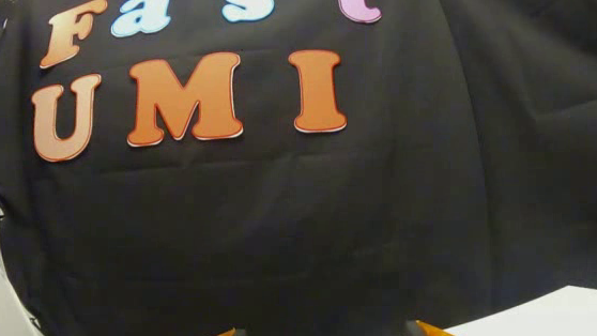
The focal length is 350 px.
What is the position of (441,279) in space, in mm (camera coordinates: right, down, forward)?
(446, 399, 983)

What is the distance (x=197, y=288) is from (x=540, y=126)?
1.162m

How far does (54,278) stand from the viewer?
1039mm

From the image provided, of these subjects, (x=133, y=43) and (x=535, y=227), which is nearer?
(x=535, y=227)

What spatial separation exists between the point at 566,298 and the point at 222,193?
926 millimetres

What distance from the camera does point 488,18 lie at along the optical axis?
1.000 metres

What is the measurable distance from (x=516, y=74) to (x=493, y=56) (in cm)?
11.9

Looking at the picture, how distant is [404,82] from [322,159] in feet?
1.353

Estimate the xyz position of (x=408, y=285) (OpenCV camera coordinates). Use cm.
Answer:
(33.3, 40.9, 98.0)

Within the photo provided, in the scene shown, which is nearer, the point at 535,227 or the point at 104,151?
the point at 535,227

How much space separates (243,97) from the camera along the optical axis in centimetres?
105.2

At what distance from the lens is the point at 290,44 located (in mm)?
1094

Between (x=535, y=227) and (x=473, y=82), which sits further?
(x=473, y=82)

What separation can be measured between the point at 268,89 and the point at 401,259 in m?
0.724

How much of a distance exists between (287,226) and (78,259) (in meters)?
0.743

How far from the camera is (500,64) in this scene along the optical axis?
3.171ft

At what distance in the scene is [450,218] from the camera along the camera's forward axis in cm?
101.1

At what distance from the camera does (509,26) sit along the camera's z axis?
0.922m

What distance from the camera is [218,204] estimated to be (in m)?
1.004

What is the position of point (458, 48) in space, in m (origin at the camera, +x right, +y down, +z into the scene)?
(0.572, -0.513, 1.123)

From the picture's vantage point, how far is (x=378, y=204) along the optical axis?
1.019 meters
